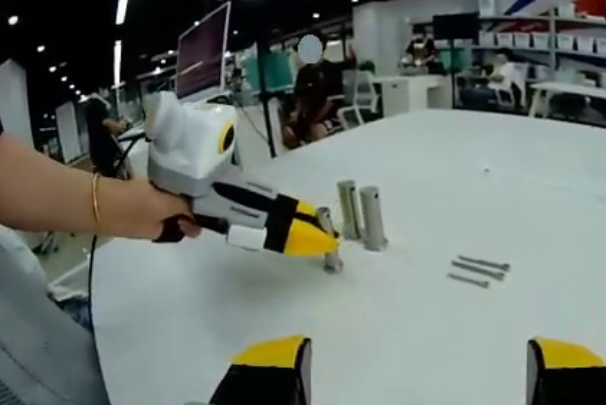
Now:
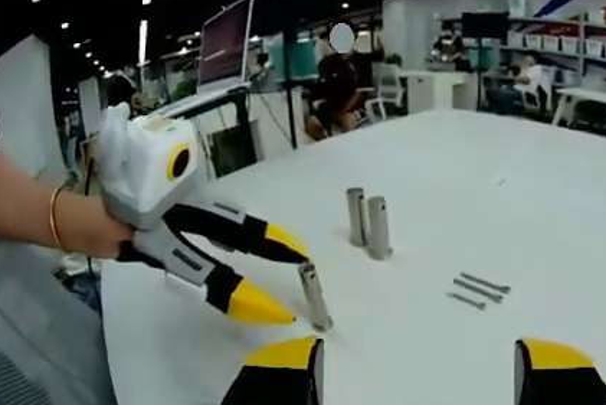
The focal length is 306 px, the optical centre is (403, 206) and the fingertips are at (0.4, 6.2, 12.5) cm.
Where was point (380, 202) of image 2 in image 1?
[373, 191]
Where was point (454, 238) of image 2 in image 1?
[447, 224]
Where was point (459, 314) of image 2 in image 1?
[459, 295]
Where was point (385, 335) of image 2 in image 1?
[387, 321]
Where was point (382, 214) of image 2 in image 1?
[375, 203]
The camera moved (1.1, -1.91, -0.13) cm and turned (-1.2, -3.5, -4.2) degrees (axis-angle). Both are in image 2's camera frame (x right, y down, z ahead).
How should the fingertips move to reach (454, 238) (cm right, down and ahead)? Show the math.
Match in image 1: (447, 224)
Lens distortion: too large to triangulate
Depth by eye ≈ 35.4 cm
Right of the camera = (x - centre x) × depth / focal length = (454 - 403) × 35.4 / 306 = 5.9 cm
Down from the camera = (y - centre y) × depth / focal length = (238 - 206) × 35.4 / 306 = 3.7 cm
Offset = (right, down, depth) - fingertips = (5.9, 3.7, 35.4) - (0.4, 6.2, 12.5) = (5.5, -2.5, 22.9) cm
Would the fingertips close on that exact spot? no
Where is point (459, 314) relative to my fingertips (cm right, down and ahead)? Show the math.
Match in image 1: (459, 295)
Lens distortion: too large to triangulate
Depth by eye ≈ 24.8 cm
Right of the camera ≈ 4.8 cm
Down from the camera ≈ 9.2 cm
Offset = (right, down, depth) - fingertips = (4.8, 9.2, 24.8) - (0.4, 6.2, 12.5) = (4.4, 3.0, 12.3) cm
Would the fingertips close on that exact spot? no
